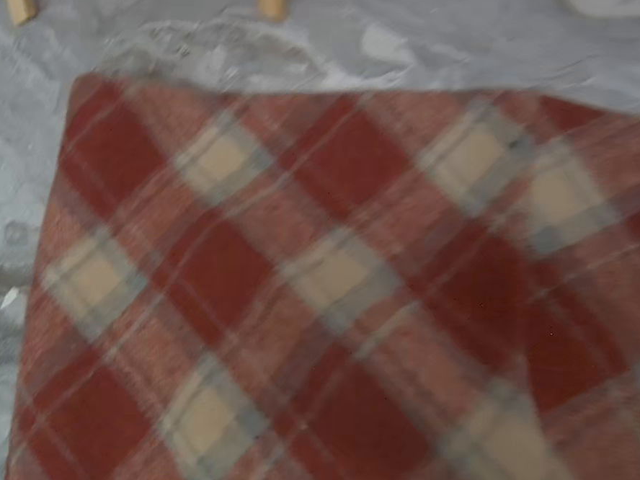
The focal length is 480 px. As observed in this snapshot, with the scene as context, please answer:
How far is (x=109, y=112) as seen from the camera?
291 millimetres

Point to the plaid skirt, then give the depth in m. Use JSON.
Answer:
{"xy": [371, 285], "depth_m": 0.249}

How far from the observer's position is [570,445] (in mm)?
223

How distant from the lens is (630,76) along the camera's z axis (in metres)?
0.29

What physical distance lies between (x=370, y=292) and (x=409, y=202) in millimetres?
50

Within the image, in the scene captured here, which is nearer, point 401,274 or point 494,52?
point 401,274

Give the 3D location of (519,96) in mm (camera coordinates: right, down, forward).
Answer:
(100, -70, 287)

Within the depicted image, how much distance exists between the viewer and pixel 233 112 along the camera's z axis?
29.2 centimetres

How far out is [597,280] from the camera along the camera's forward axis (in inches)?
9.78

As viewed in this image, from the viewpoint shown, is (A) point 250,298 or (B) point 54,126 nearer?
(A) point 250,298

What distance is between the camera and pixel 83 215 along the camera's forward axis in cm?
26.8

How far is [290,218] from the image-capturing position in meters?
0.27

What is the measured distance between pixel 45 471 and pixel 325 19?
11.42 inches

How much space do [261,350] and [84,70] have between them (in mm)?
220

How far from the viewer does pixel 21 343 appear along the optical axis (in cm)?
24.3

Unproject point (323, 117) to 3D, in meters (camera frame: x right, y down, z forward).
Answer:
(-0.001, -0.065, 0.286)

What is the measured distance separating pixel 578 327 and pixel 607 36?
0.497ft

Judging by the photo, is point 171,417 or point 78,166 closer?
point 171,417
